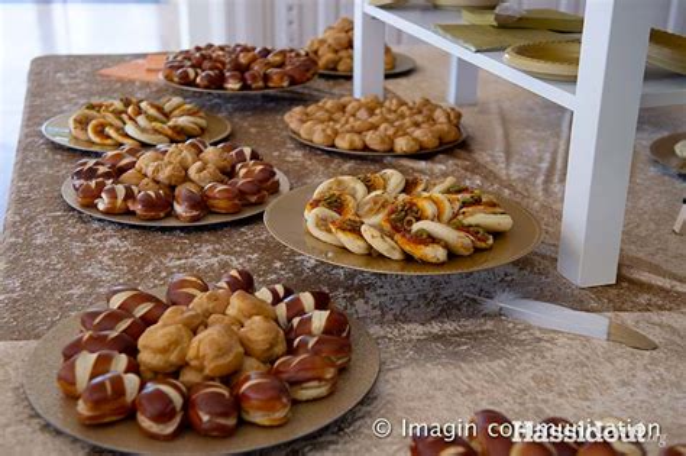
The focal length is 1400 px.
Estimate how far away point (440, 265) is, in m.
1.429
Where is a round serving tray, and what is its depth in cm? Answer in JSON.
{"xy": [340, 256], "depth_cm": 144.6}
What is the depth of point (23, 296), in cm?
146.2
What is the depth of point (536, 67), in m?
1.582
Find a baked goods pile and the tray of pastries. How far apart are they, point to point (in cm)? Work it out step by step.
Baked goods pile: at (204, 356), depth ≈ 121.9 cm
Tray of pastries: at (404, 225), depth ≈ 147.3 cm
Difference in the image plane ≈ 21.8 cm
Depth difference = 147.3 - 121.9 = 25.4 cm
Total distance = √(difference in the image plane² + depth difference²) = √(21.8² + 25.4²) = 33.5 cm
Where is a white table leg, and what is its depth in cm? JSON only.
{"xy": [462, 81], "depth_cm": 230.9}
